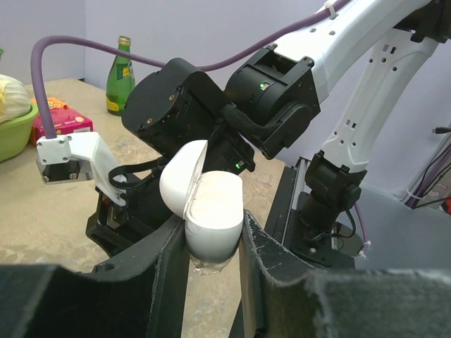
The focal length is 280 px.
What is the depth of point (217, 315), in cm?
32.9
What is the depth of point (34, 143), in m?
0.497
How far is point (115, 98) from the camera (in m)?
0.677
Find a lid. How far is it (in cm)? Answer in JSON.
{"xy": [180, 175], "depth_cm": 11.5}
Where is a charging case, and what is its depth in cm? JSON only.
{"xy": [207, 198], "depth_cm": 12.2}
